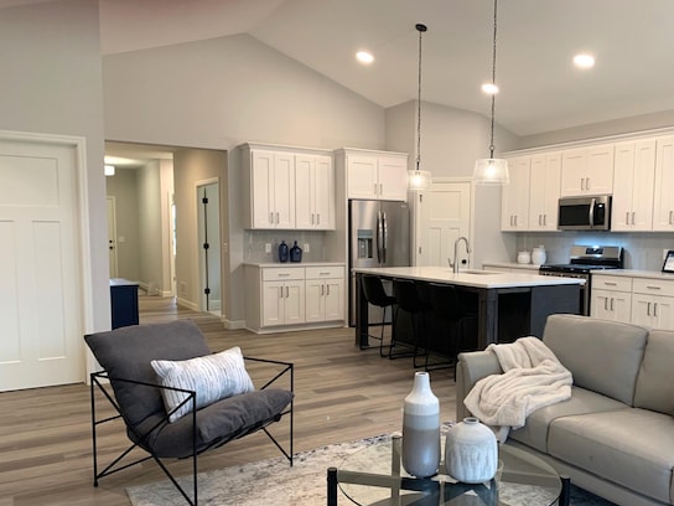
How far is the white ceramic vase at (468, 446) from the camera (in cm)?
211.3
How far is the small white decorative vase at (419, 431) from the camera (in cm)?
219.5
